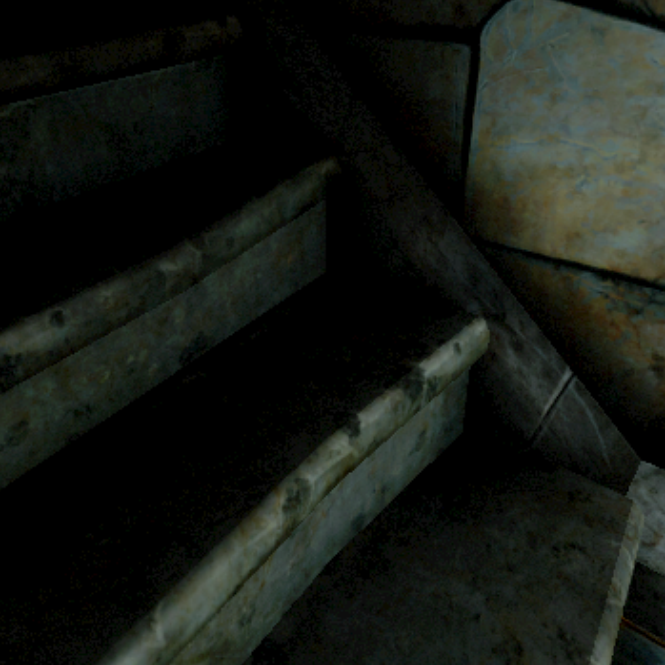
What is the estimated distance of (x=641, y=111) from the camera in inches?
47.1

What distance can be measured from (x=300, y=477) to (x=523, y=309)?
2.54 feet

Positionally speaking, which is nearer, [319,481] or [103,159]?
[319,481]

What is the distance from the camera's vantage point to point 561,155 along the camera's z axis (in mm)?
1317

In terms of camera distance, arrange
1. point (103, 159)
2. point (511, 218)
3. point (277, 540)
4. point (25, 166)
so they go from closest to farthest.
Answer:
point (277, 540) → point (25, 166) → point (103, 159) → point (511, 218)

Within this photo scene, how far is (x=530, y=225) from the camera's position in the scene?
1.43 m

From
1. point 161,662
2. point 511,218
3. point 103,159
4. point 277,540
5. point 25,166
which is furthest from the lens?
point 511,218

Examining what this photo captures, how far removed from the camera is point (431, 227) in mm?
1399

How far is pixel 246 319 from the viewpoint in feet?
3.97

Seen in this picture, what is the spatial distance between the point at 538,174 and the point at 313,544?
0.89 metres

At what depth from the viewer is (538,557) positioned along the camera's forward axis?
115 centimetres

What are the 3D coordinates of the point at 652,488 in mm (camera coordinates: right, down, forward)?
(629, 295, 1431)

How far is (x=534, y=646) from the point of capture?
1026 mm

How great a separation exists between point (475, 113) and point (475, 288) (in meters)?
0.39

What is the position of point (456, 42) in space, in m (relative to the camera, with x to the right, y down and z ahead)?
(0.27, -0.64, 1.31)

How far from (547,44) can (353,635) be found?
1.11 m

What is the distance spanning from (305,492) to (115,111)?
0.77m

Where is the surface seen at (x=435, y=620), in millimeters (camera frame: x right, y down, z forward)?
(141, 419, 1044)

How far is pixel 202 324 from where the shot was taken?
1.10m

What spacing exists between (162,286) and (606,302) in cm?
97

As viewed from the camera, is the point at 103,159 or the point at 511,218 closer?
the point at 103,159

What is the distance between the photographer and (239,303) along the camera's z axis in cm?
117
